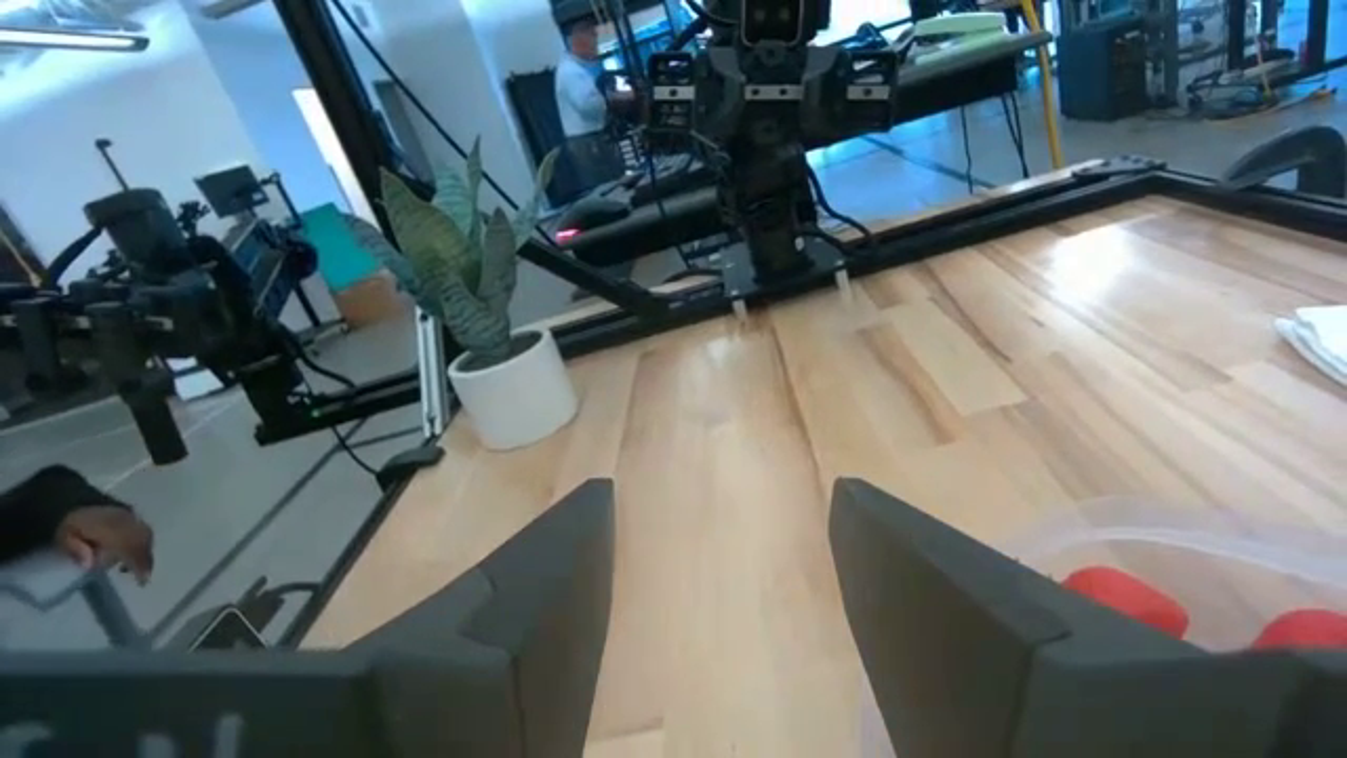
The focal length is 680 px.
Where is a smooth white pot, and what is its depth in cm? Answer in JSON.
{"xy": [516, 396], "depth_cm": 55.9}
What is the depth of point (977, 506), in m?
0.343
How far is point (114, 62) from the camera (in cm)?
380.4
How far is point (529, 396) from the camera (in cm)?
56.3
